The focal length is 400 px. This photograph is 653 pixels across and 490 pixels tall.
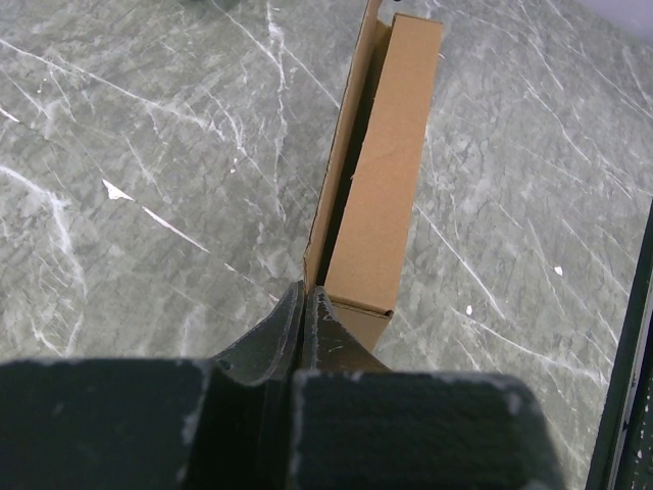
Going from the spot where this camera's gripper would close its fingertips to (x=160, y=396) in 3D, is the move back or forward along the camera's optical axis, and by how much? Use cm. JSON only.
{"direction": "back", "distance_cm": 11.7}

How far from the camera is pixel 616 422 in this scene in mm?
319

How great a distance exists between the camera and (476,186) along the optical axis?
382 millimetres

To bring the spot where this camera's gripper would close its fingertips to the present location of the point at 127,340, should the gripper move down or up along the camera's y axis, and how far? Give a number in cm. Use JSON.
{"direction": "down", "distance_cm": 4.4}

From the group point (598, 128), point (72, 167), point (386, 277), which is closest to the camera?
point (386, 277)

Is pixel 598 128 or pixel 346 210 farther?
pixel 598 128

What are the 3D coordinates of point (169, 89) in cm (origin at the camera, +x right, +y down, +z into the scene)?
(-13.7, -13.9, 34.9)

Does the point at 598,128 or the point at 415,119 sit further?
the point at 598,128

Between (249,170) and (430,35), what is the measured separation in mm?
171

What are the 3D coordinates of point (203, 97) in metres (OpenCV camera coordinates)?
(-0.108, -0.133, 0.353)

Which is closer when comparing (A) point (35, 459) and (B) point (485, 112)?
(A) point (35, 459)

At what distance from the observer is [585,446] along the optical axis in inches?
12.01

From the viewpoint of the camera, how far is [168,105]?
34.2 cm

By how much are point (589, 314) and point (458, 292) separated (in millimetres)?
128

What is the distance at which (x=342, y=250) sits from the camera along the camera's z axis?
169mm

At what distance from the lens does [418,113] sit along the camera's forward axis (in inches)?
8.38

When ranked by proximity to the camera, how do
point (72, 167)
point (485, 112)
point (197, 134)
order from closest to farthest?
point (72, 167), point (197, 134), point (485, 112)

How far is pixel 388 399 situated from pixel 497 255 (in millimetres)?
356

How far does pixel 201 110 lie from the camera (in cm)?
34.8

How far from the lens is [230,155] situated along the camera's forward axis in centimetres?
33.6

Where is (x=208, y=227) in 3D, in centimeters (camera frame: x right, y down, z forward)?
(-9.0, -1.6, 30.8)

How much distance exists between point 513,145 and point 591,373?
0.751 ft

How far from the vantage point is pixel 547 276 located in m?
0.36

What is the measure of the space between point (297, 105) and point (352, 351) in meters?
0.33

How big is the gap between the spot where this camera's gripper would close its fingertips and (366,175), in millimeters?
71

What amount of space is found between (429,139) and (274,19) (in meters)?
0.20

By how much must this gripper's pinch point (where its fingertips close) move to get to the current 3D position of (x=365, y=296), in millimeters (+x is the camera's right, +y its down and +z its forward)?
(22, 2, 11)
